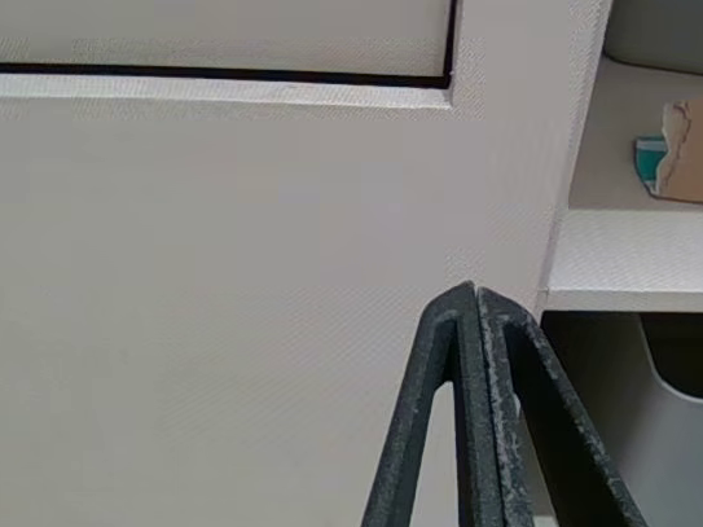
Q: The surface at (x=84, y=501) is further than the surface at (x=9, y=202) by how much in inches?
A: 6.5
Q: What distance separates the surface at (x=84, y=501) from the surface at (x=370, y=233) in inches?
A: 11.6
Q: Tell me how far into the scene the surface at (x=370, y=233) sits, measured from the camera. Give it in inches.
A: 15.4
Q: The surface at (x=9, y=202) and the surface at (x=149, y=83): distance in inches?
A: 3.5
